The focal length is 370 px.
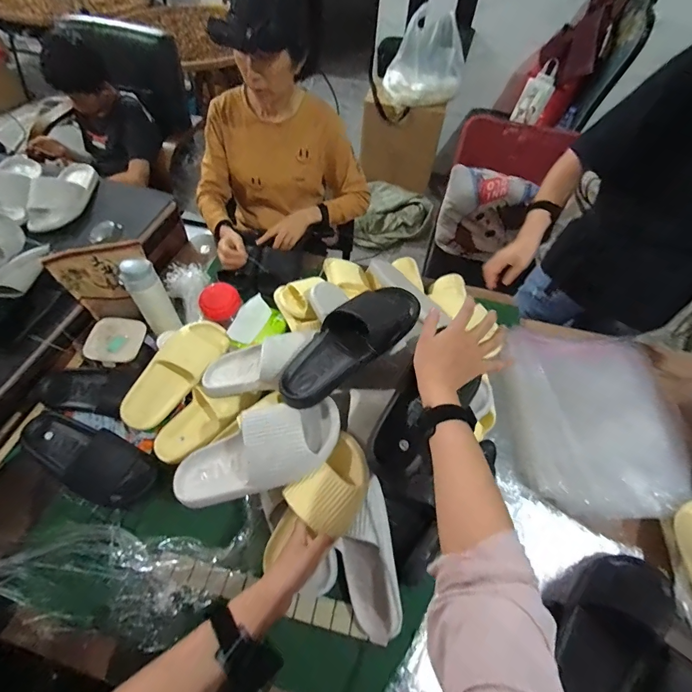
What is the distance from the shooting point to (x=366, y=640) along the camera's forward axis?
1.877 feet

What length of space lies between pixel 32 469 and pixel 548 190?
3.895 feet

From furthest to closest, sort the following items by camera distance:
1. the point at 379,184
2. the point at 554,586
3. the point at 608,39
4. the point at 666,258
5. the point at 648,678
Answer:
1. the point at 379,184
2. the point at 608,39
3. the point at 666,258
4. the point at 554,586
5. the point at 648,678

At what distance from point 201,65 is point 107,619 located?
260.1 centimetres

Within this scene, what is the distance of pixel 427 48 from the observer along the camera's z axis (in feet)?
5.34

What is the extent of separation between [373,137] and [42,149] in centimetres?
142.4

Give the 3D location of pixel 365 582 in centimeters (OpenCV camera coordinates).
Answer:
(3.2, 37.7, 59.0)

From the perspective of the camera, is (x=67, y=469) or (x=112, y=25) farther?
(x=112, y=25)

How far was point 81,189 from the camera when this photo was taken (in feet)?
3.15

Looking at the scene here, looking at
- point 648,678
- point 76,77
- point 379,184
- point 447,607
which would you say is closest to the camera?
point 447,607

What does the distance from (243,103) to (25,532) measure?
3.429ft

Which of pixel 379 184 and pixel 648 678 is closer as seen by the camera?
pixel 648 678

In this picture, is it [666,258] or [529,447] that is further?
[666,258]

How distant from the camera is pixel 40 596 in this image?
57.7cm

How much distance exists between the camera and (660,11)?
60.23 inches

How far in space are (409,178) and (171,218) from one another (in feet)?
4.68

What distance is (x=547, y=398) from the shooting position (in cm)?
77.6

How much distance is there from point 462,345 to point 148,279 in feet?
2.01

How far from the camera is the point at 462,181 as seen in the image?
4.190ft

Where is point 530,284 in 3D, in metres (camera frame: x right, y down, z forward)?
(0.507, -0.169, 1.019)

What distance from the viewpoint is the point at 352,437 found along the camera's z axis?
57.1 cm

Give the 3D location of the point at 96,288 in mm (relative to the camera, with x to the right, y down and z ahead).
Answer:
(-521, -119, 774)

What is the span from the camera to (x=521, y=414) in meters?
0.77
